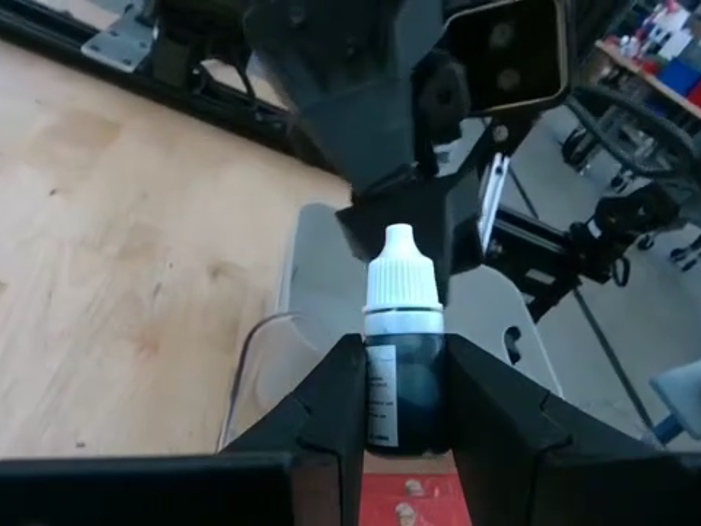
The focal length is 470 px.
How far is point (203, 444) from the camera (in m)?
0.266
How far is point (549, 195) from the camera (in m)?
3.443
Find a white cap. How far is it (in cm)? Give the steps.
Location: (402, 278)
Edges: (368, 268), (432, 266)
Apparent size = √((432 - 368)² + (268 - 266)²) = 64 px
Actual size ≈ 1.4 cm
Depth = focal length · actual size / apparent size = 470 · 1.4 / 64 = 10.3 cm
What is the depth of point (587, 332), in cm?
224.6
